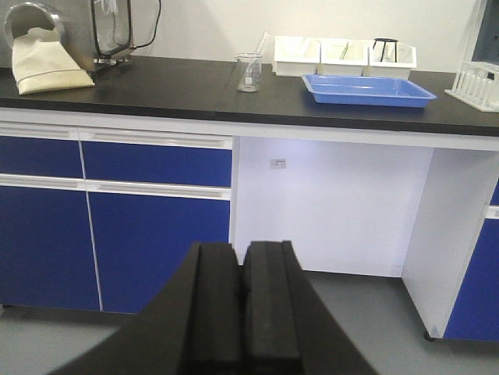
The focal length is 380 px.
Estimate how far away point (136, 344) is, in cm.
6.7
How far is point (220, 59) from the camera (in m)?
1.578
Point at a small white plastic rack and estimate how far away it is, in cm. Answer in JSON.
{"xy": [475, 87], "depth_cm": 105.0}
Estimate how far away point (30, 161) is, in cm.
100.3
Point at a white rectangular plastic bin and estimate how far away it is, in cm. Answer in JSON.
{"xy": [295, 48], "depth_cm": 147.7}
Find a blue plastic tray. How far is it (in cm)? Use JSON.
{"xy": [357, 95], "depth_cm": 97.2}
